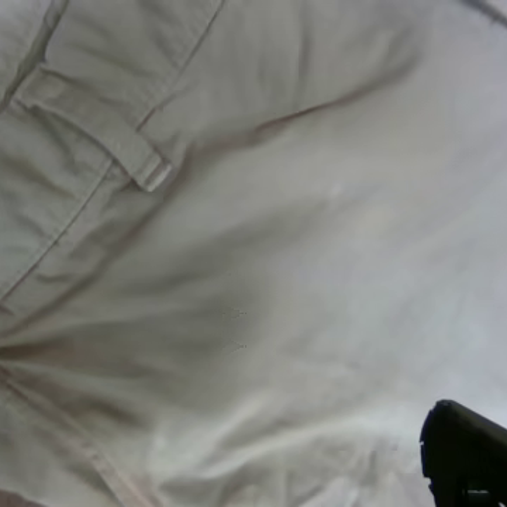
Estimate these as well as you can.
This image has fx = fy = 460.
Estimate the gripper-frame move that brings the fingertips to the cloth at (231, 224). Report lengths in centimetres.
Answer: 0.9 cm right, 0.3 cm up and 9.7 cm forward.
